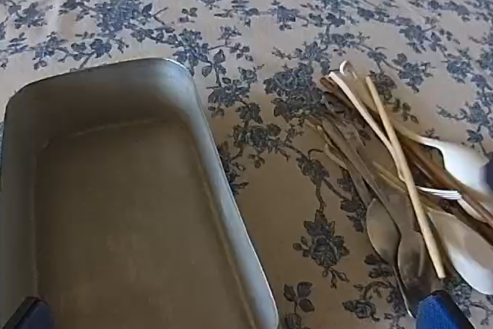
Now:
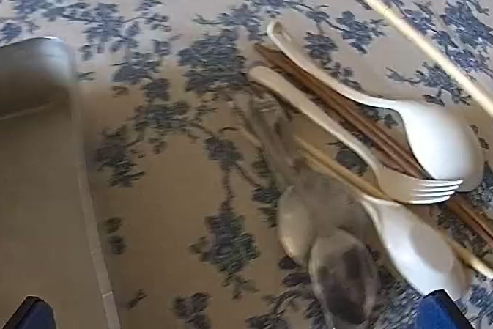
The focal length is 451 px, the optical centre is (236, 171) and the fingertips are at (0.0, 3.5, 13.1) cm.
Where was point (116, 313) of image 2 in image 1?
[267, 296]
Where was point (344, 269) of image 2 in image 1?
[414, 265]
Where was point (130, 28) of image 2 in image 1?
[216, 55]
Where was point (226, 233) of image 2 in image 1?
[321, 235]
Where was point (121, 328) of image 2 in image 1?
[274, 307]
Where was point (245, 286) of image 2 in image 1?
[340, 277]
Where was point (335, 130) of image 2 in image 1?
[400, 157]
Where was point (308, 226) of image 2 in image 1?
[392, 229]
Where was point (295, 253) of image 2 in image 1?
[381, 251]
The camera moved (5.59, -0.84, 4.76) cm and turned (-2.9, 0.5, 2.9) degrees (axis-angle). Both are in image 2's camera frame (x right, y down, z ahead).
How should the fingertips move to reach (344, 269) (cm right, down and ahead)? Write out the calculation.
Same point in image 1: (414, 265)
Lens distortion: too large to triangulate
Depth by eye ≈ 20.0 cm
Right of the camera ≈ 5.0 cm
Down from the camera ≈ 4.5 cm
From the fingertips = (right, down, depth) - fingertips = (5.0, 4.5, 20.0) - (0.0, 3.5, 13.1) = (5.0, 1.0, 6.9) cm
Would the fingertips close on that exact spot? no
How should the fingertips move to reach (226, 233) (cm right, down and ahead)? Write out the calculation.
Same point in image 1: (321, 235)
Lens distortion: small
Corrected for the turn = (321, 235) rotated by (2.9, -0.5, -2.9) degrees = (319, 208)
Disparity in x = 319 - 226 = 93 px
Pixels from centre = 319 - 236 = 83 px
Depth = (focal length · move right - pixels from centre · move ahead) / disparity = (451 · 5.59 - 83 · 4.76) / 93 = (2521.09 - 395.08) / 93 = 2126.01 / 93 = 22.9 cm
Right of the camera = (x - centre x) · depth / focal length = (226 - 236) · 22.9 / 451 = -0.5 cm
Down from the camera = (y - centre y) · depth / focal length = (233 - 171) · 22.9 / 451 = 3.1 cm
From the fingertips = (right, down, depth) - fingertips = (-0.5, 3.1, 22.9) - (0.0, 3.5, 13.1) = (-0.5, -0.4, 9.8) cm
Would the fingertips close on that exact spot? no
